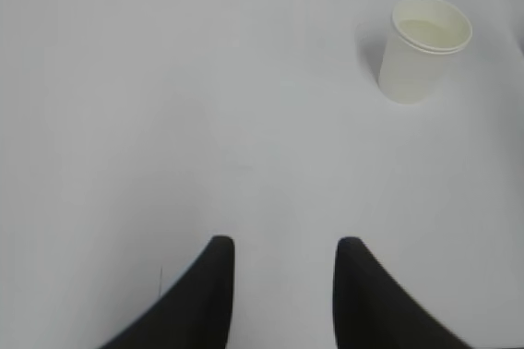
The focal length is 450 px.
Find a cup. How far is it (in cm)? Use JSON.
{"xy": [429, 30], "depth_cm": 44.9}
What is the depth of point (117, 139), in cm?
40.2
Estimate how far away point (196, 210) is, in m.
0.369
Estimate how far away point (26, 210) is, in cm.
35.6
